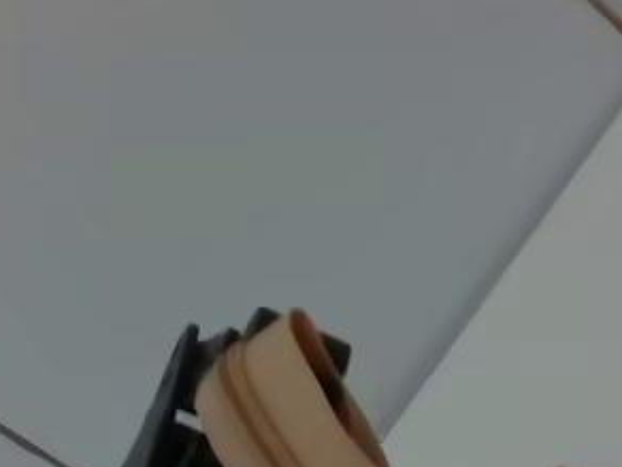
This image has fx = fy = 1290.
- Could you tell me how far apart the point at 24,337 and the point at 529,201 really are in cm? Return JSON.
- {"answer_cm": 31.1}
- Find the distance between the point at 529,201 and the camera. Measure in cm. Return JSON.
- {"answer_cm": 78.9}
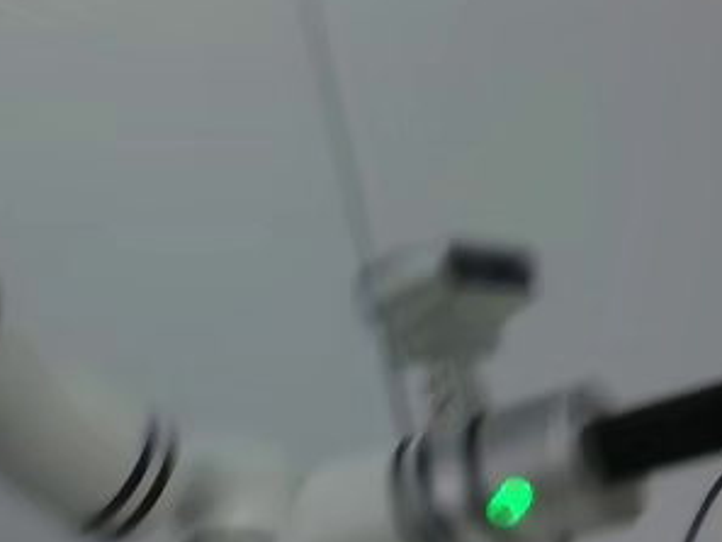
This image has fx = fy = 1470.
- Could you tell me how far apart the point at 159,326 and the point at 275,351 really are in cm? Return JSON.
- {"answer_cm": 7.4}
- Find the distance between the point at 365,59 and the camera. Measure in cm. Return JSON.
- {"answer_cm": 92.7}
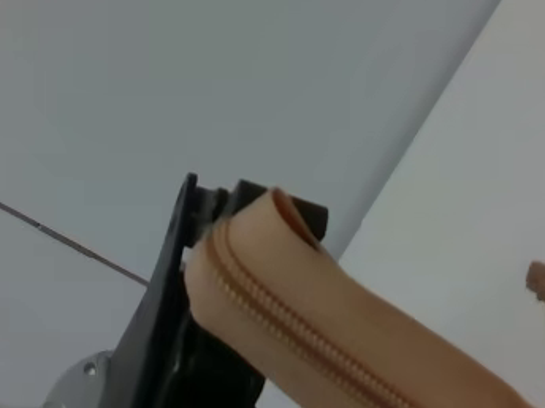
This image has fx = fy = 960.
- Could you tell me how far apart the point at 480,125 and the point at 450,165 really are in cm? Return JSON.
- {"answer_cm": 3.4}
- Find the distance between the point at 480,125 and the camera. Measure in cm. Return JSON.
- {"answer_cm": 66.1}
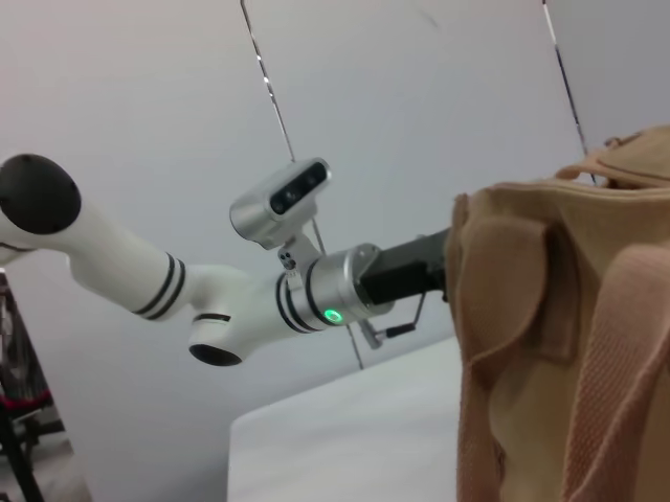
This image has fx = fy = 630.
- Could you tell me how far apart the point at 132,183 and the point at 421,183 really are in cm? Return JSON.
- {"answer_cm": 38.1}
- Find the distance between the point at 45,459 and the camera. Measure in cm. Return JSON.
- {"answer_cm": 373.0}
